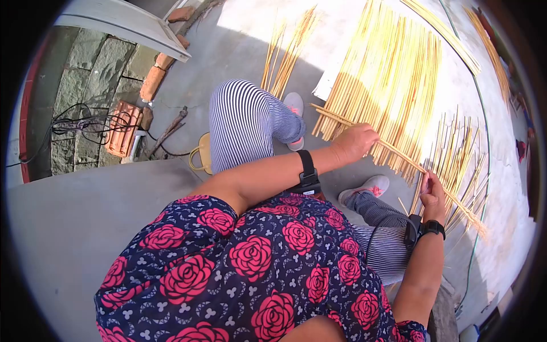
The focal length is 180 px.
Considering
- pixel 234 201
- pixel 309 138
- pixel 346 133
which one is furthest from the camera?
pixel 309 138

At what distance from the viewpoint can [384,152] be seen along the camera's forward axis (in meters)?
0.446

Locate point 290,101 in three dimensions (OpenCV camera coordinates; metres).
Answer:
(0.069, -0.310, 0.669)

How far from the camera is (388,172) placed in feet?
2.290

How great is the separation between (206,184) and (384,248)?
0.395 m

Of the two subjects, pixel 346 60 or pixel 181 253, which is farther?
pixel 346 60

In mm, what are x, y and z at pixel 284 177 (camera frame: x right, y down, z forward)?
(20, -1, 306)

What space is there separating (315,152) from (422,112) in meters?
0.440

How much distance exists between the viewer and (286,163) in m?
0.312

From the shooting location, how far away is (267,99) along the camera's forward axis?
0.366m

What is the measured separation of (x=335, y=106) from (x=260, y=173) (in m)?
0.324

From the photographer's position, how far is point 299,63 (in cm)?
65.8

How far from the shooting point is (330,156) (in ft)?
1.087

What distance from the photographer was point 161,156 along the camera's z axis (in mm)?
931

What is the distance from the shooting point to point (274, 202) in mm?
348

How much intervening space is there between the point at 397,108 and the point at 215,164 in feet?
1.766

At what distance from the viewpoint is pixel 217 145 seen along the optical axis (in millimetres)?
350

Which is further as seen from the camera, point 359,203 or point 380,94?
point 359,203

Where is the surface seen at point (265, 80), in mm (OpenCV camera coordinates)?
(-33, -436, 701)

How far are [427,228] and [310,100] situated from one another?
25.22 inches

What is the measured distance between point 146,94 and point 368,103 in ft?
3.855

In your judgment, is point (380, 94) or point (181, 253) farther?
point (380, 94)

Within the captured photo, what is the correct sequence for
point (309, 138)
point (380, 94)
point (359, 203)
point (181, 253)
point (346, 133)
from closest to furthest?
point (181, 253)
point (346, 133)
point (380, 94)
point (359, 203)
point (309, 138)
